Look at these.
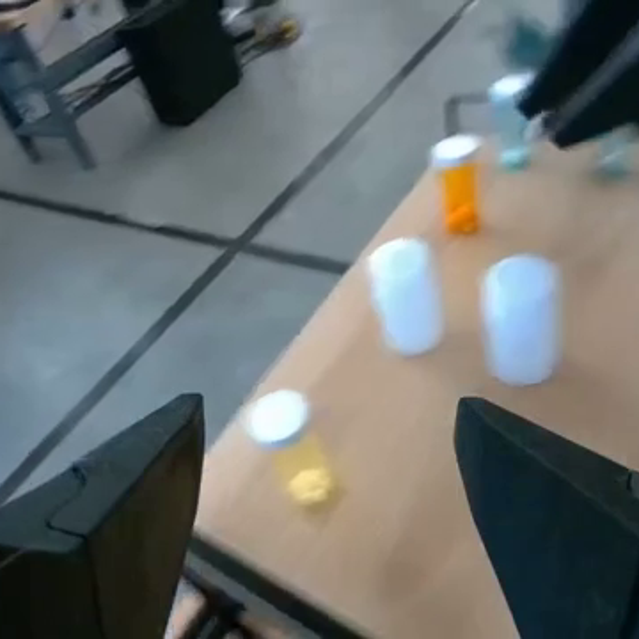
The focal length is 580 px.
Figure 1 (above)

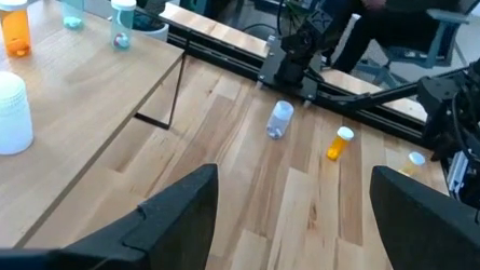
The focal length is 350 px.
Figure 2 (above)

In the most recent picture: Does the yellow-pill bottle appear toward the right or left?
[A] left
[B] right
[A]

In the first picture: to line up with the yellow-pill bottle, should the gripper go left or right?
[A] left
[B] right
[B]

